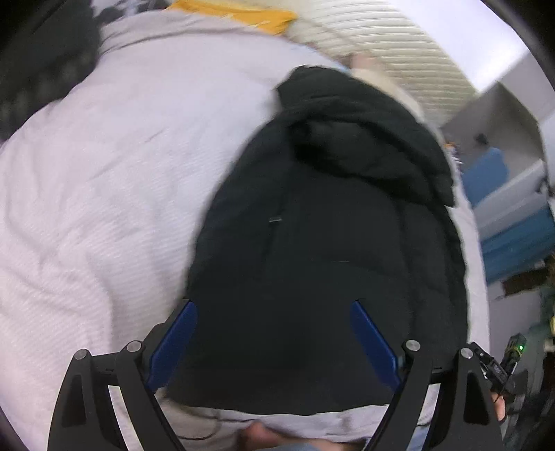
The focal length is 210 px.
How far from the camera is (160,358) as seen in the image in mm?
66

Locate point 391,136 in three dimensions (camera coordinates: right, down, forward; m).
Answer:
(0.170, -0.154, 0.248)

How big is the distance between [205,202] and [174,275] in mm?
103

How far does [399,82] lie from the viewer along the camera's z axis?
772mm

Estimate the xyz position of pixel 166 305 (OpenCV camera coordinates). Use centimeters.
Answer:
(-11.5, 6.7, 19.8)

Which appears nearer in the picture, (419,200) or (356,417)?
(356,417)

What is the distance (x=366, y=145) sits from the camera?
0.889 feet

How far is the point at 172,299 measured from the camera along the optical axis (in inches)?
7.96

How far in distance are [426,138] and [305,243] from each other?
28.5 cm

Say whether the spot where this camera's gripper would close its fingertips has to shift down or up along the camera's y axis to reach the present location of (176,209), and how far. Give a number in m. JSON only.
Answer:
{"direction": "up", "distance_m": 0.076}

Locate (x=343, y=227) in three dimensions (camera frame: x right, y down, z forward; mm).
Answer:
(88, -20, 265)

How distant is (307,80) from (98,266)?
408 mm

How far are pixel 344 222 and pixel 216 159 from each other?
20.3 centimetres

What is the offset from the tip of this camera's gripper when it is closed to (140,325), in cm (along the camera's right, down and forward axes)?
(-14.2, 5.3, 5.0)

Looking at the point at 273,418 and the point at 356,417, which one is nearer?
the point at 273,418

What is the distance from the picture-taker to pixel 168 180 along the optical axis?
25.4cm

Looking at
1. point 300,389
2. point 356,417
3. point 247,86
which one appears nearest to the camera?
point 300,389

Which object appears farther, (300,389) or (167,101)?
(167,101)

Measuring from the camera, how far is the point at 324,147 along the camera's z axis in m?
0.252

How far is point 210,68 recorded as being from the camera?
36.5 cm

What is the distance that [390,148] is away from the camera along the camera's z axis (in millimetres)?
270

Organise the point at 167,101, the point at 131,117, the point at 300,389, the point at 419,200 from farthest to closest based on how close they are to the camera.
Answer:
the point at 419,200, the point at 167,101, the point at 131,117, the point at 300,389

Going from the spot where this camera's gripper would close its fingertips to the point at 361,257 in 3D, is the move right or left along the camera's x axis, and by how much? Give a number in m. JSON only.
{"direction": "right", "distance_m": 0.110}

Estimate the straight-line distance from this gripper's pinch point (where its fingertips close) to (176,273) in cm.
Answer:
13.5

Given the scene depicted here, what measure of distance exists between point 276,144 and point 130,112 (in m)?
0.292

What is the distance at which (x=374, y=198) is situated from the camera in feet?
1.021

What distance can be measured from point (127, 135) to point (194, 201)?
0.178 m
